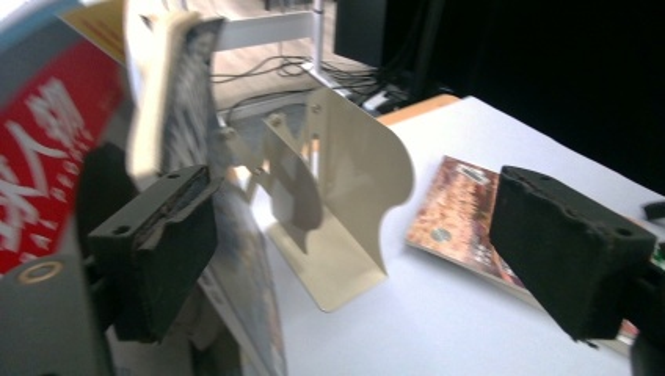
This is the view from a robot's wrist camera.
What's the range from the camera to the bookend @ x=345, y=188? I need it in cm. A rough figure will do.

39 cm

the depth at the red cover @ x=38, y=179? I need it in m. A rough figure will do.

0.14 m

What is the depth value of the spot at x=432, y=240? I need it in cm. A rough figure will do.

39 cm

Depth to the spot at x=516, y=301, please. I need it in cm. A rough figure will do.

36 cm

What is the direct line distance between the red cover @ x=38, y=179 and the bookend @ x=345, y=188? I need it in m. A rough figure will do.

0.28 m

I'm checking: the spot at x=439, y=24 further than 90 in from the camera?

nope

